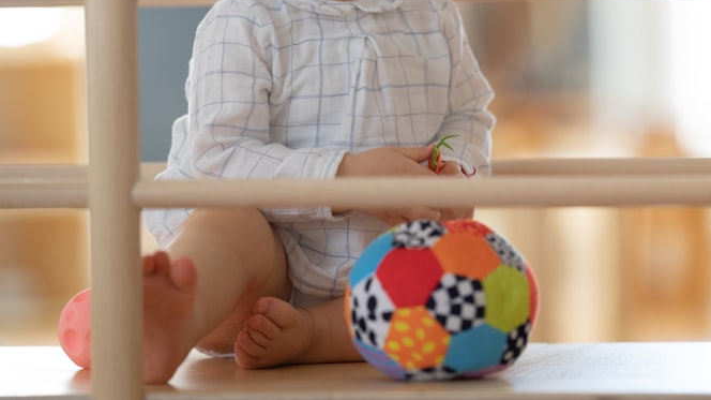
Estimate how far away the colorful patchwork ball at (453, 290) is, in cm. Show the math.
Edges: (345, 299), (538, 299)
Physical size ≈ 13.2 cm
Size in pixels = 538 − 345 = 193 px
Focal length ≈ 2770 px
Depth = focal length × physical size / size in pixels = 2770 × 13.2 / 193 = 189.5 cm
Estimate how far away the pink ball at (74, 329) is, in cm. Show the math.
Edges: (85, 288), (85, 369)
Physical size ≈ 5.9 cm
Size in pixels = 369 − 288 = 81 px
Depth = focal length × physical size / size in pixels = 2770 × 5.9 / 81 = 201.8 cm
